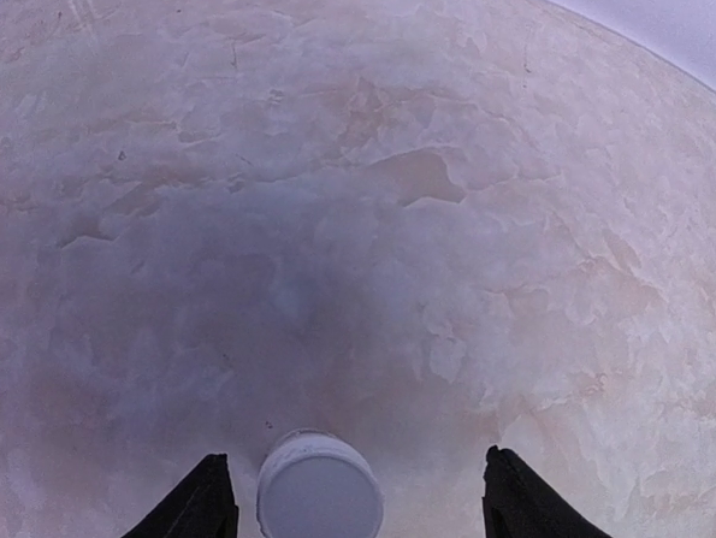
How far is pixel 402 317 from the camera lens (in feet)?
0.534

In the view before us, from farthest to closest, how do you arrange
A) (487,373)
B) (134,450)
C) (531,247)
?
1. (531,247)
2. (487,373)
3. (134,450)

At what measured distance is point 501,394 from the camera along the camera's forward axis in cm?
15.8

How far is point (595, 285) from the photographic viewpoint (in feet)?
0.590

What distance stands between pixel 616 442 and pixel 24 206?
29.2 centimetres

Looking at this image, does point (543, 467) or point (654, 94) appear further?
point (654, 94)

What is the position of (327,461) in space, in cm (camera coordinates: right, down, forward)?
(-0.7, 4.3, 8.9)

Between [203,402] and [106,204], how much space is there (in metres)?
0.095

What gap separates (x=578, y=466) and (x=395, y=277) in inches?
4.50

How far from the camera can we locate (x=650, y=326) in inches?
7.00

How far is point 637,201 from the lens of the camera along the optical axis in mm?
202

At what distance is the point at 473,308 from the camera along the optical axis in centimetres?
16.8

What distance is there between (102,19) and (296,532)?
278 mm

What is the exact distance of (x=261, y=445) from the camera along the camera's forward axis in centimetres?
14.0

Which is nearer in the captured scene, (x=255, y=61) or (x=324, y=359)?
(x=324, y=359)

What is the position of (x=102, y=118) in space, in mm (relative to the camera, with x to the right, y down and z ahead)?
(-125, -73, 173)

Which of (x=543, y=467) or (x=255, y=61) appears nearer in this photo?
(x=543, y=467)

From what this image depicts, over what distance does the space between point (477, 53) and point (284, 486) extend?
23.5cm

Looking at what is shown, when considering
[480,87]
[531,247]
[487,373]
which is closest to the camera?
[487,373]

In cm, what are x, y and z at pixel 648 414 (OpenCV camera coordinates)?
(13.9, 7.0, 16.3)

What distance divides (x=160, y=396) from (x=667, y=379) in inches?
9.05

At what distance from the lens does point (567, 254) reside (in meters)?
0.183

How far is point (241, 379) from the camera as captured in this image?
147 millimetres
